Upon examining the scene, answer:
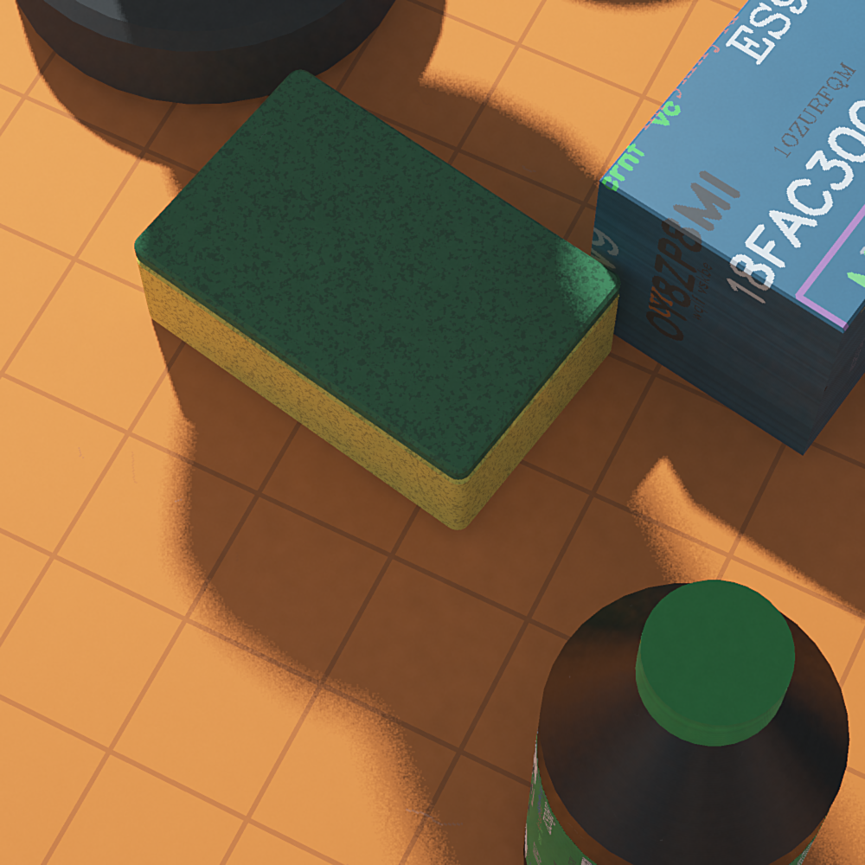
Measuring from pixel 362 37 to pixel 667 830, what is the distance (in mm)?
299

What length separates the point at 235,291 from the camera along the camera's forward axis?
0.635m

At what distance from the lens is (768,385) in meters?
0.638

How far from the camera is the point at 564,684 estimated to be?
51.1 cm

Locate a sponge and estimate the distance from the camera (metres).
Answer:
(378,296), 0.634 metres

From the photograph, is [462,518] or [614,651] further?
[462,518]

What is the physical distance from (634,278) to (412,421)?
0.073 meters

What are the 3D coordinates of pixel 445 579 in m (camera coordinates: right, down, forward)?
(0.004, 0.039, 0.644)

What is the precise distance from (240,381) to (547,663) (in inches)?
4.56

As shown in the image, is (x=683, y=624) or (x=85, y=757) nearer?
(x=683, y=624)

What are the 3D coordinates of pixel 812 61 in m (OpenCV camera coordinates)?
(0.098, -0.095, 0.624)

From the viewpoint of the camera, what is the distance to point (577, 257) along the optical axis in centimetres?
63.9

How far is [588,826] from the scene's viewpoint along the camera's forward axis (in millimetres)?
503

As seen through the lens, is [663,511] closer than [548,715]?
No

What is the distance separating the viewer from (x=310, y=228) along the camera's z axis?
64.2 cm

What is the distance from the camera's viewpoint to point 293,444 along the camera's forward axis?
660 millimetres

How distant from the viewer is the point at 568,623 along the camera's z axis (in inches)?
25.13

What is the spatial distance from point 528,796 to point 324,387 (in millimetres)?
117
